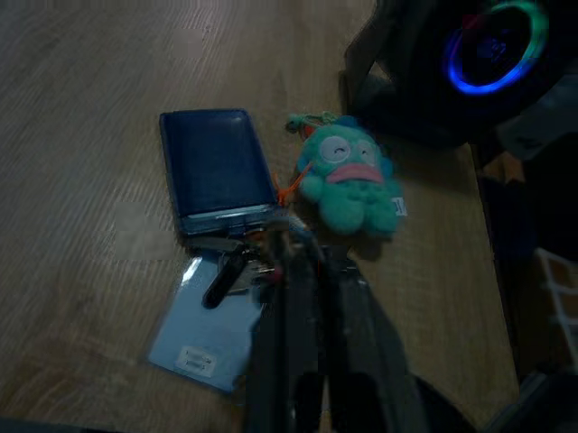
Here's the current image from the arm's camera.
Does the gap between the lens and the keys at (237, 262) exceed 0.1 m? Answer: Yes
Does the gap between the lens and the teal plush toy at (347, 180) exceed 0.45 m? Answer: No
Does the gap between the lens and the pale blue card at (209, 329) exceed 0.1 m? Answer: Yes
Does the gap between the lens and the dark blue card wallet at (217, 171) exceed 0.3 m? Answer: No
